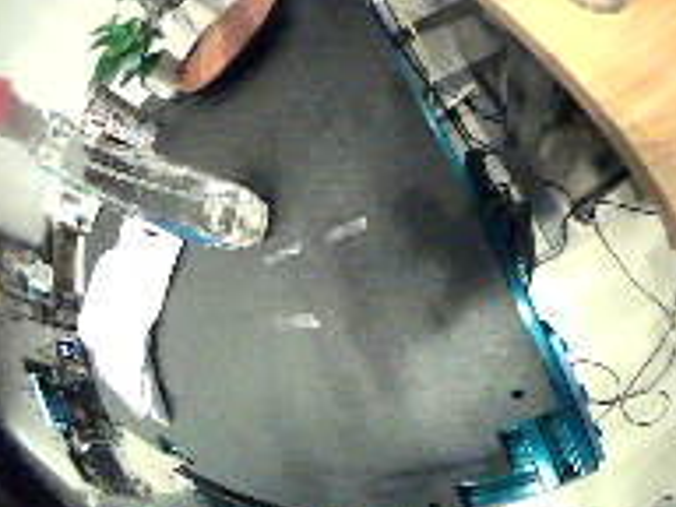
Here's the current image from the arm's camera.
Q1. Of the spot at pixel x=420, y=132 and the spot at pixel x=234, y=181, which has the smaller depth?
1) the spot at pixel x=234, y=181 2) the spot at pixel x=420, y=132
A1. 2) the spot at pixel x=420, y=132

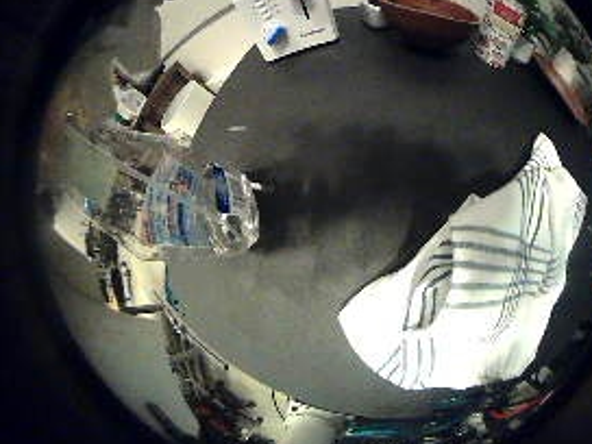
Q2. Of the spot at pixel x=249, y=79 and the spot at pixel x=203, y=231, which has the smaller depth?
1) the spot at pixel x=203, y=231 2) the spot at pixel x=249, y=79
A2. 1) the spot at pixel x=203, y=231

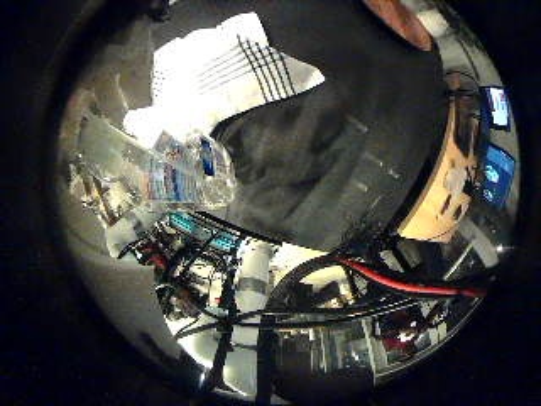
Q3. Of the spot at pixel x=372, y=180 and the spot at pixel x=362, y=93, which has the smaller depth?
1) the spot at pixel x=362, y=93 2) the spot at pixel x=372, y=180
A3. 1) the spot at pixel x=362, y=93

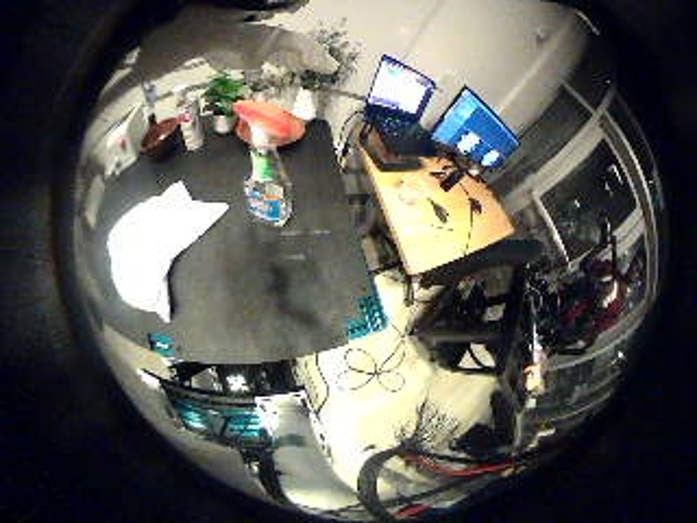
Q4. Of the spot at pixel x=458, y=341 and the spot at pixel x=478, y=214, which has the smaller depth?
1) the spot at pixel x=458, y=341 2) the spot at pixel x=478, y=214
A4. 1) the spot at pixel x=458, y=341

